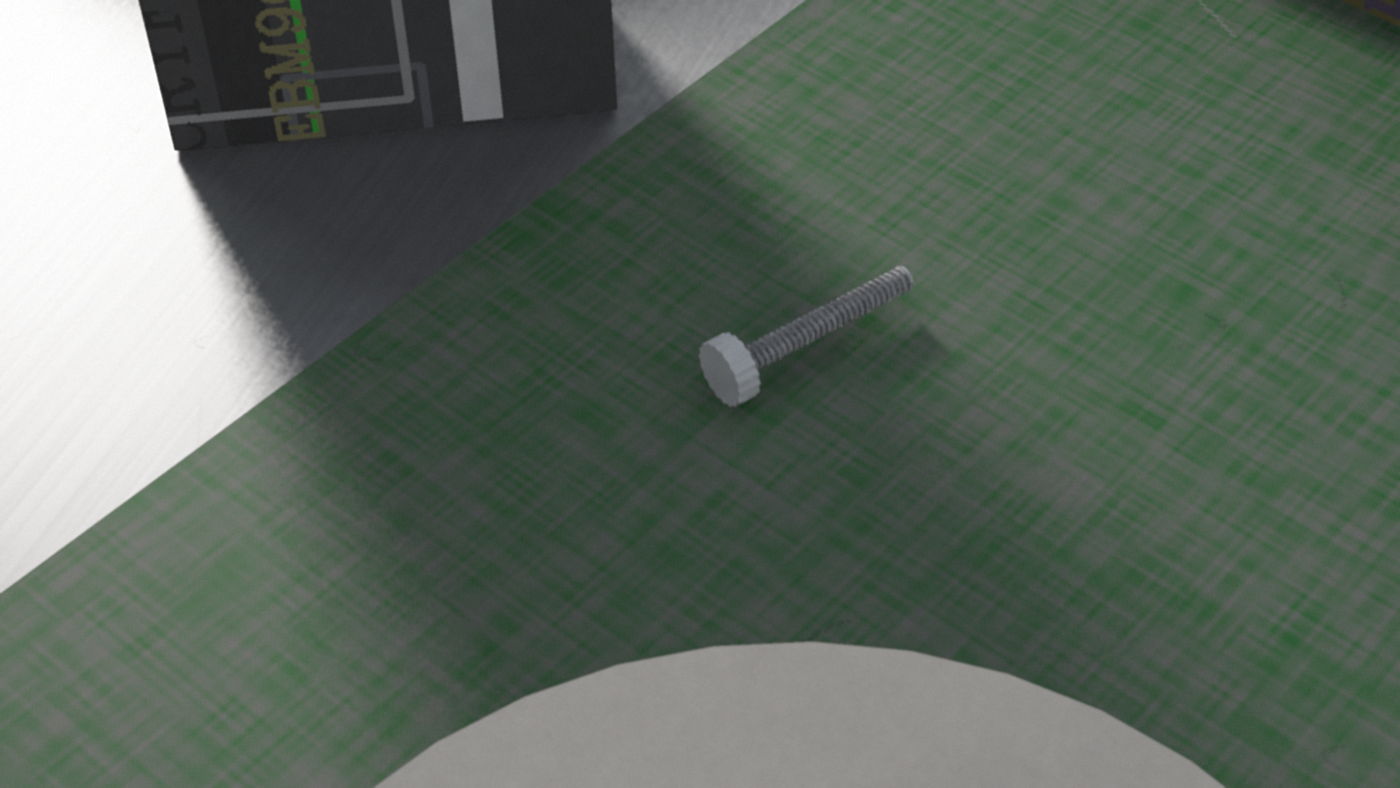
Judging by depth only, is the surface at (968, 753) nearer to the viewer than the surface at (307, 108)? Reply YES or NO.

YES

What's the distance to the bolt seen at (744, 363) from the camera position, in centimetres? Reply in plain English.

The depth is 31.0 cm.

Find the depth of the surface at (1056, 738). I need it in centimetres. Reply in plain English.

22.0 cm from the camera.

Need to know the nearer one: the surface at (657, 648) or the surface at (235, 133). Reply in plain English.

The surface at (657, 648) is in front.

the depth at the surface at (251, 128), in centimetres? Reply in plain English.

It's 35.3 cm away.

